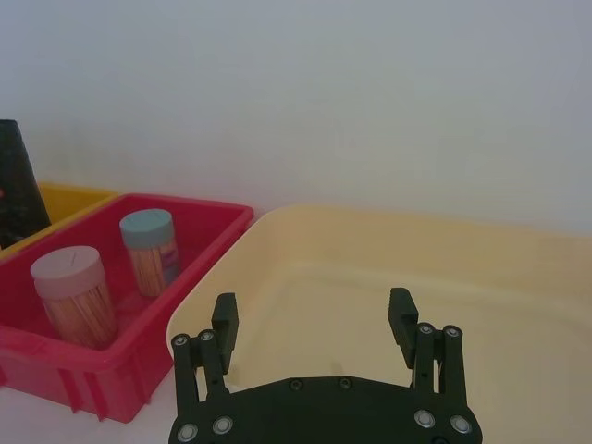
Locate a cream tub and estimate the distance from the camera (millimetres). Answer in JSON.
=> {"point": [314, 303], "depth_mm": 367}
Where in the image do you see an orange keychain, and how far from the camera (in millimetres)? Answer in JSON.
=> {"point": null, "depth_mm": null}
